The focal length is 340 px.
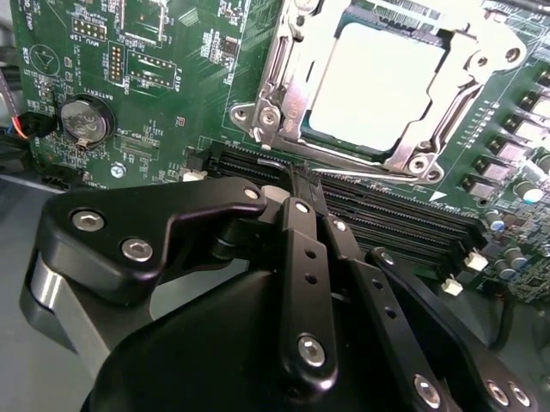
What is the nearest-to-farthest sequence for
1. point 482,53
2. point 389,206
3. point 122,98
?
point 482,53 → point 122,98 → point 389,206

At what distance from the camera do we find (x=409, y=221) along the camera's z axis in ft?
0.570

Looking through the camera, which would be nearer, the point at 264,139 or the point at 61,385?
the point at 61,385

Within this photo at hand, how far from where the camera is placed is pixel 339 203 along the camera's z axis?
169 mm

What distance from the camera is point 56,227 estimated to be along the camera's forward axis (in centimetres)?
7.0

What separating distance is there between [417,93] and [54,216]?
0.128 meters

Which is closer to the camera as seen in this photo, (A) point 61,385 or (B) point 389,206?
(A) point 61,385

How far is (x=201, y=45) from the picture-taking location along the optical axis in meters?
0.135

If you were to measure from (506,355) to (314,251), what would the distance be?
0.483 feet

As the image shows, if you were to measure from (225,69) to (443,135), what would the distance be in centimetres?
9.6

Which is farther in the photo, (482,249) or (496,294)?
(496,294)

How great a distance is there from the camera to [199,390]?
0.187 ft

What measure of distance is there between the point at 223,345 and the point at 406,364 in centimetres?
3.8

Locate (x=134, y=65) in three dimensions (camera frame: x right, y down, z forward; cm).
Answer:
(-5.8, -5.7, 14.1)

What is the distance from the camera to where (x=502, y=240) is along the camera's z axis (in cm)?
18.1

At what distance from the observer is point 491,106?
14.0 centimetres

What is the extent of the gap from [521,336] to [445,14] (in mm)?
174

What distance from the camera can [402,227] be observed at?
175 millimetres

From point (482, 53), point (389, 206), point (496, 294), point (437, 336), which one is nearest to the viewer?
point (437, 336)

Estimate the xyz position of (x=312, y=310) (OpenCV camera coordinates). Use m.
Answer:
(0.008, 0.024, 0.075)

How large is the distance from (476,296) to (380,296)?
149 millimetres

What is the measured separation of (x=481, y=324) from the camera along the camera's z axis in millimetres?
185

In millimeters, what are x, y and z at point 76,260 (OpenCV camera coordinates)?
(-40, 12, 69)
